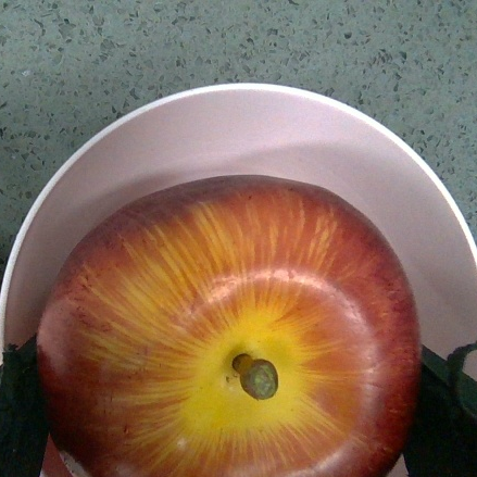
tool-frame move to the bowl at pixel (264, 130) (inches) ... right: 0.5, up: 1.6, forward: 1.4
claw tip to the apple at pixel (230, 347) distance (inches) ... 1.2
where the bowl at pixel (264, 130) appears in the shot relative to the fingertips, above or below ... above
